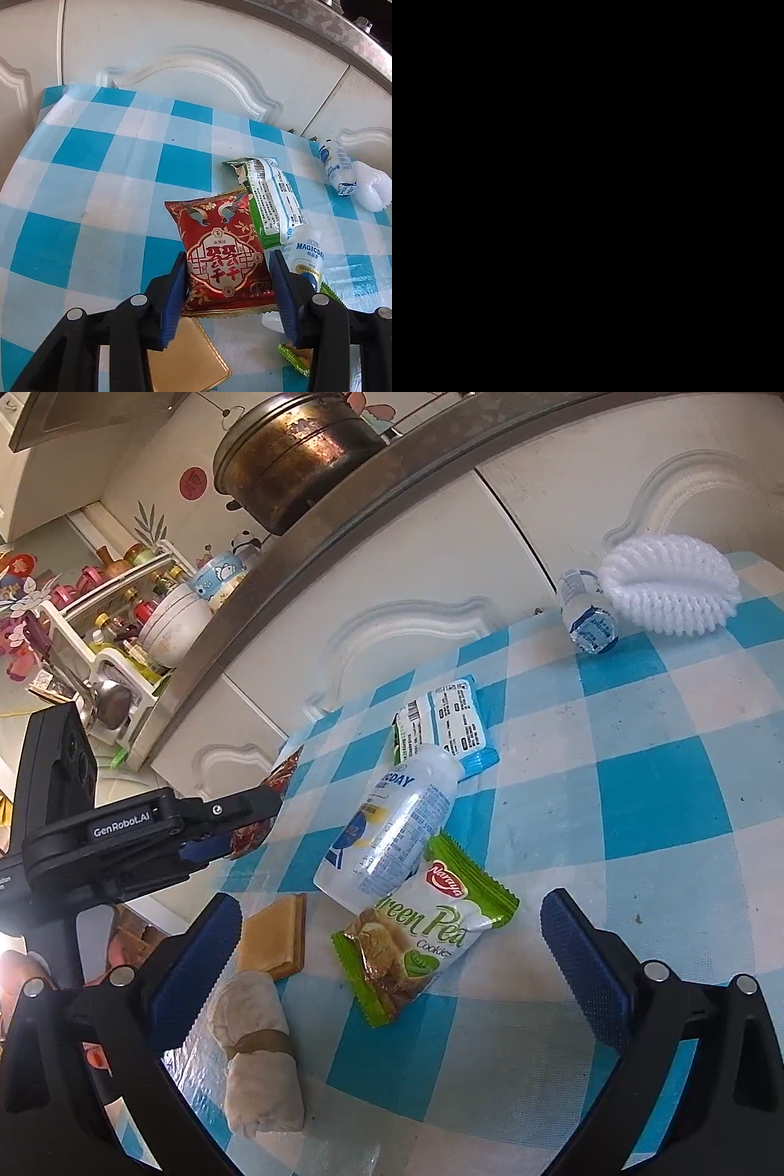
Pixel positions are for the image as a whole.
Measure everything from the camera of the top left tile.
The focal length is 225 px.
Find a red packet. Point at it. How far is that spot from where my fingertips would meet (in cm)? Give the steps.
Where the fingertips would meet: pixel (229, 258), depth ~ 13.1 cm
Red packet: pixel (224, 254), depth ~ 11.2 cm
Ahead = object depth - fingertip depth = 11.2 - 13.1 = -1.9 cm
Right of the fingertips ~ -0.2 cm
Down from the fingertips ~ -0.7 cm
Distance = sqrt(ahead**2 + right**2 + down**2) = sqrt((-1.9)**2 + (-0.2)**2 + (-0.7)**2) = 2.0 cm
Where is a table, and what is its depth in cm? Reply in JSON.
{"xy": [87, 195], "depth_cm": 16.8}
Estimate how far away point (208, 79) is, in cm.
27.8
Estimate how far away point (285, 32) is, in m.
0.22
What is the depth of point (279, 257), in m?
0.11
